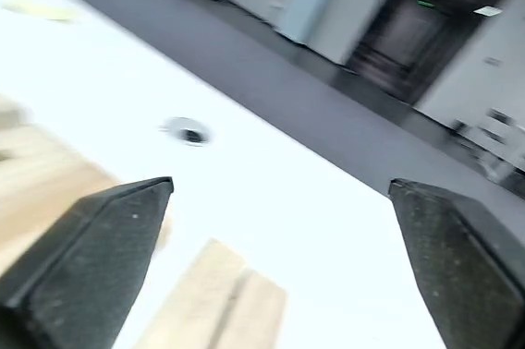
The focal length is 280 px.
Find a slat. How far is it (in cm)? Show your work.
Location: (174, 344)
Opposite edges: (165, 303), (214, 336)
Size in the image = sqrt((214 - 165)**2 + (336 - 303)**2) = 59 px
Real size ~ 3.8 cm
Depth = focal length * real size / size in the image = 280 * 3.8 / 59 = 18.0 cm
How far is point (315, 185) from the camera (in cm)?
39.4
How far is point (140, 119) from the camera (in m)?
0.339
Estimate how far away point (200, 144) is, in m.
0.351
